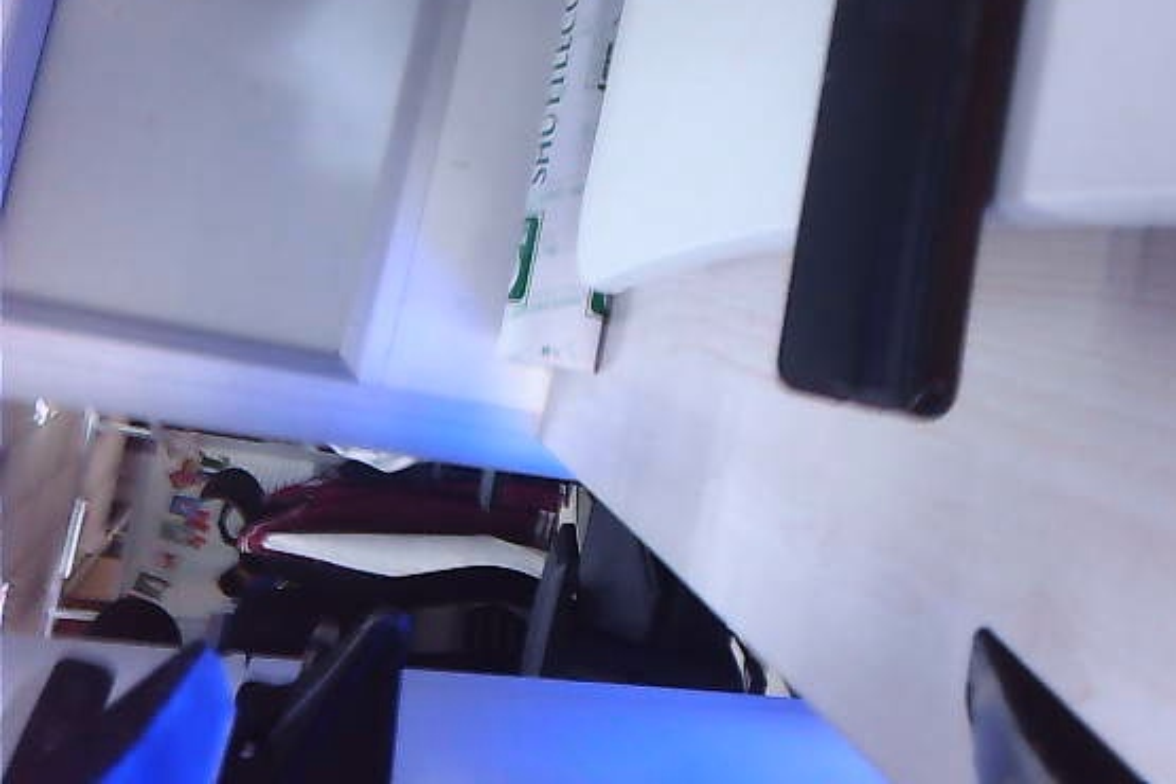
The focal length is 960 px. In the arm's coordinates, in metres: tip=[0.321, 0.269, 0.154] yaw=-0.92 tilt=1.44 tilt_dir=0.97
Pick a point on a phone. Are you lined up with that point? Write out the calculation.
Phone: pixel (912, 109)
Going straight down, the gripper lands: right of the picture
Gap right in the picture ≈ -0.025 m
Gap up in the picture ≈ 0.139 m
Picture right, in the arm's axes = (cos(yaw), sin(yaw)) = (cos(-0.92), sin(-0.92)) = (0.606, -0.796)
Picture up, in the arm's axes = (-sin(yaw), cos(yaw)) = (0.796, 0.606)
Move = gap right × picture right + gap up × picture up = -0.025 × (0.606, -0.796) + 0.139 × (0.796, 0.606) = (0.095, 0.104) m
Target = tip + move = (0.321, 0.269) + (0.095, 0.104) = (0.416, 0.373) m
Distance to move = √(0.095² + 0.104²) = 0.141 m
Lined up (within 0.02 m)? 0.141 ≥ 0.02, so no
